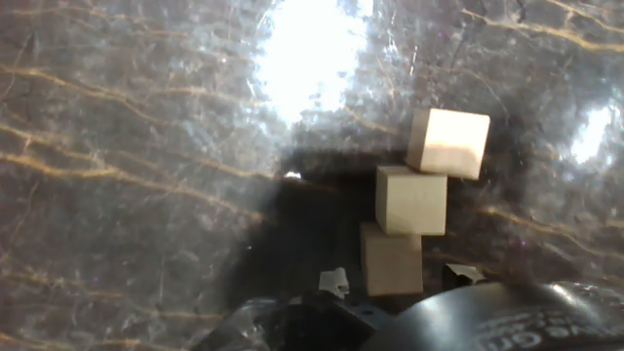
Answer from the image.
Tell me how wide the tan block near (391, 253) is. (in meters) 0.030 meters
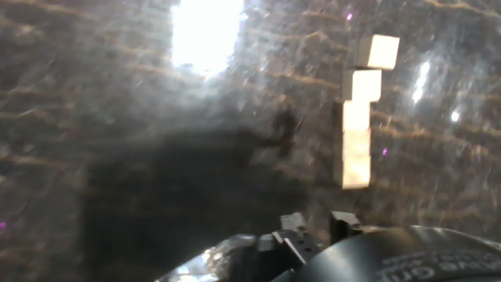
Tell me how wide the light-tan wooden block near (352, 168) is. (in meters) 0.040 meters
